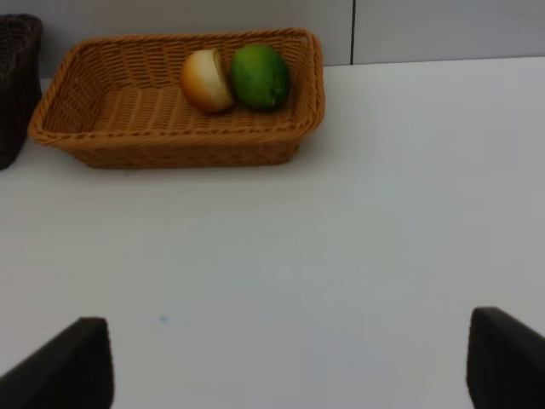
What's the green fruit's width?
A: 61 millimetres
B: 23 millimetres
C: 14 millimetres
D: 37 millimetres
A

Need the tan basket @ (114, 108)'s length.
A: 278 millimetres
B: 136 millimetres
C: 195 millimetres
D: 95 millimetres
A

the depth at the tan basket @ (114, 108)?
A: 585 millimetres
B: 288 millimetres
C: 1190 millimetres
A

